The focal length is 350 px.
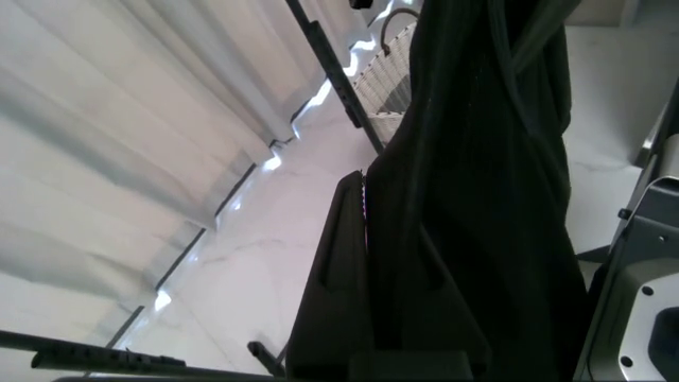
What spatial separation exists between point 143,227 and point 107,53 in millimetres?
668

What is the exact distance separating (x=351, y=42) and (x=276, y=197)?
0.91 metres

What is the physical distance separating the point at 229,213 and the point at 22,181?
0.72 metres

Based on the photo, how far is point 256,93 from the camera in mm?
1419

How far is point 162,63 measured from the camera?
1185mm

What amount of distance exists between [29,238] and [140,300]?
47.9 centimetres

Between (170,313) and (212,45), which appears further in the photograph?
(170,313)

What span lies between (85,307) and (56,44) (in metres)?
0.95

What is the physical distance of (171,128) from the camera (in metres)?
1.35

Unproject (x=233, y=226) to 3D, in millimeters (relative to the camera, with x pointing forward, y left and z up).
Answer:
(1534, 459, -157)

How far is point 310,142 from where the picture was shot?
5.234 feet

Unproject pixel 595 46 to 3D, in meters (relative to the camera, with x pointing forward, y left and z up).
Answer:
(1.252, -0.948, 0.533)

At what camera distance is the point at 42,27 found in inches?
37.71

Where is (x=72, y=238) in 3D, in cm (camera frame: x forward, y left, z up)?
(121.9, 94.4, -16.8)

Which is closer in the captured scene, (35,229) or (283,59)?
(35,229)

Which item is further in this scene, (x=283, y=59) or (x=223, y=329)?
(x=283, y=59)

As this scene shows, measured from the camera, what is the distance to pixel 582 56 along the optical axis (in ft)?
4.09

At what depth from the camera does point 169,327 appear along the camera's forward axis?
55.23 inches

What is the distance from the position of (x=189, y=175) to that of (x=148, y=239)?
0.32 meters

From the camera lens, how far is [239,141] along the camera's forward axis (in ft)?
5.01

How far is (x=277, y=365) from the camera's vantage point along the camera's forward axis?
111.3cm
